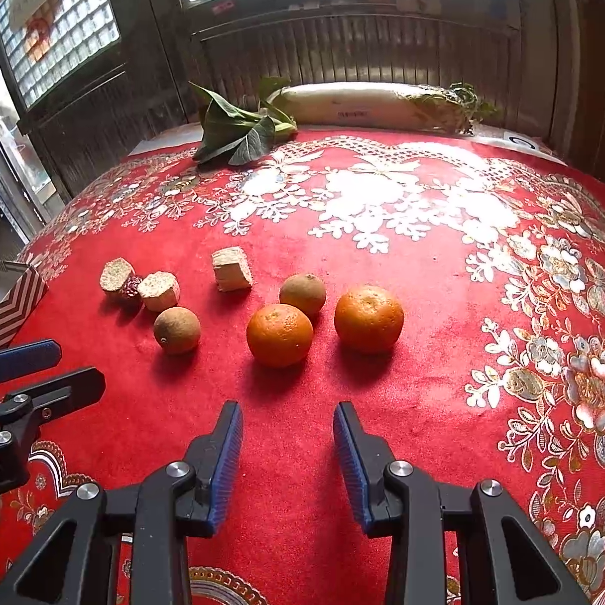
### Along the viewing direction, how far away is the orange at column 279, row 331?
142mm

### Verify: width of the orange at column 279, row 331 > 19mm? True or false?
true

